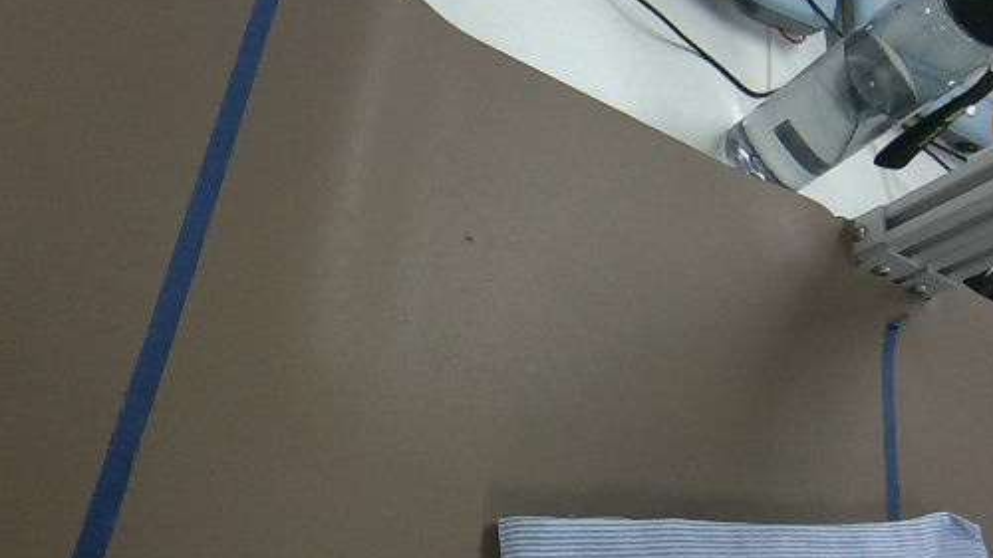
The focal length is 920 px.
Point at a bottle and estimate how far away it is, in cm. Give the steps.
Pixel: (938, 34)
Edge pixels: (872, 17), (933, 100)
Apparent span = √((933 - 872)² + (100 - 17)²) = 103 px
Real span ≈ 6.6 cm
Distance from the camera = focal length · real span / apparent span = 920 · 6.6 / 103 = 59.0 cm
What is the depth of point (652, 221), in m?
0.494
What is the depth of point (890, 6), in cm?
58.8
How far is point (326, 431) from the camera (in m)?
0.372
